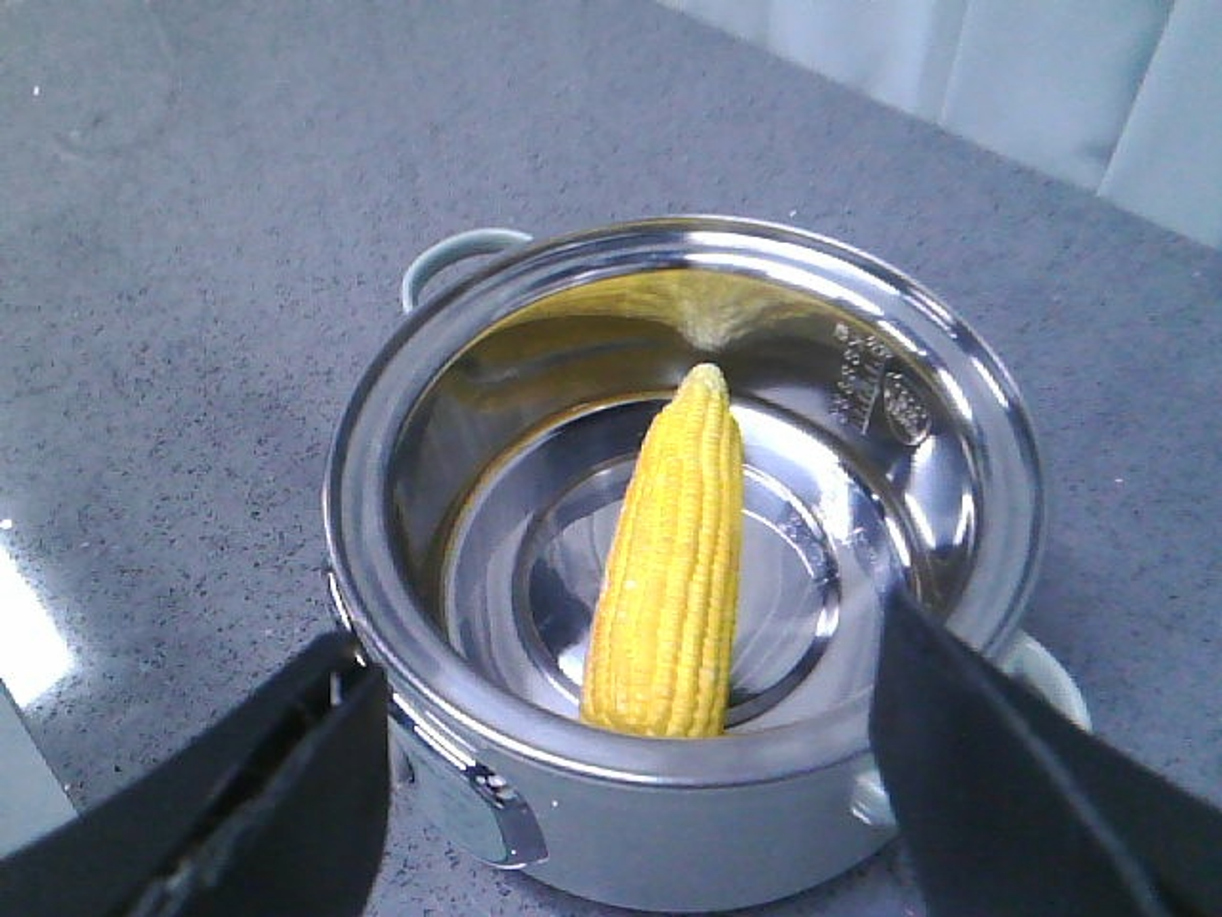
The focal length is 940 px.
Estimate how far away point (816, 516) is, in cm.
40.7
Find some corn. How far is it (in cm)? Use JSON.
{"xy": [655, 679], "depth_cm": 30.9}
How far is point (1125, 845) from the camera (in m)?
0.067
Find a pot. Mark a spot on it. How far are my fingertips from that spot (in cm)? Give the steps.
Where the fingertips would meet: pixel (628, 694), depth ≈ 11.7 cm
Pot: pixel (493, 425), depth ≈ 40.3 cm
Forward = object depth − fingertip depth = 40.3 − 11.7 = 28.6 cm
Right of the fingertips ≈ -5.1 cm
Down from the fingertips ≈ -3.7 cm
Total distance = √(forward² + right² + down²) = √(28.6² + (-5.1)² + (-3.7)²) = 29.3 cm
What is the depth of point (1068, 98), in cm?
58.2
